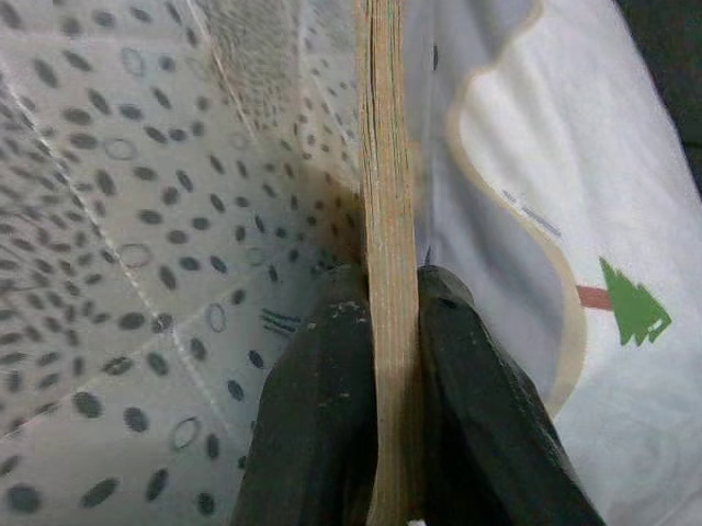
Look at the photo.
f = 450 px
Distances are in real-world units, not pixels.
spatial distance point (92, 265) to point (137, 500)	59 millimeters.
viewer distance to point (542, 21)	249 millimeters.
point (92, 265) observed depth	115 millimeters.
